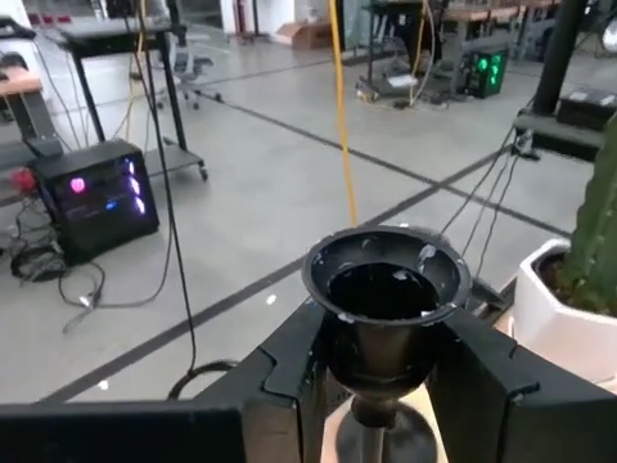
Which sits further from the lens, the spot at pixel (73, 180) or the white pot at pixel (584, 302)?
spot at pixel (73, 180)
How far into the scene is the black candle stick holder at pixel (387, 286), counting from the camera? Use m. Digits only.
0.10
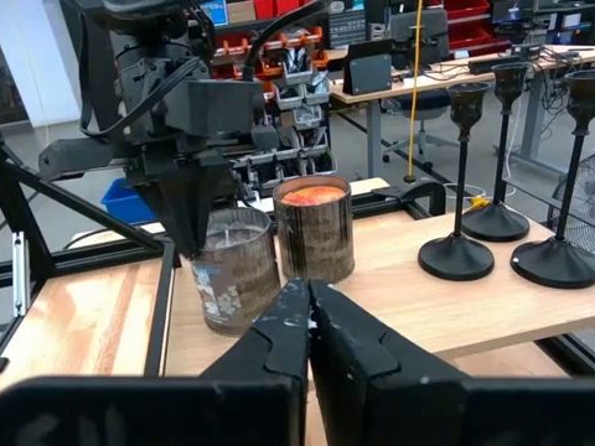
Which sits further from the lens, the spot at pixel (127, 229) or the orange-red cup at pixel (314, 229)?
spot at pixel (127, 229)
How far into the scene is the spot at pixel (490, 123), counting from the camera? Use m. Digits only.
3.92
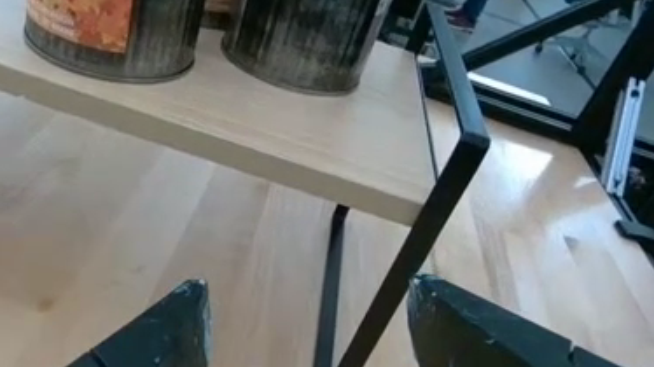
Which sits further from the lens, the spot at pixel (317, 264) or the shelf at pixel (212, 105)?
spot at pixel (317, 264)
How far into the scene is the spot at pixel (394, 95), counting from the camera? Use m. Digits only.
0.31
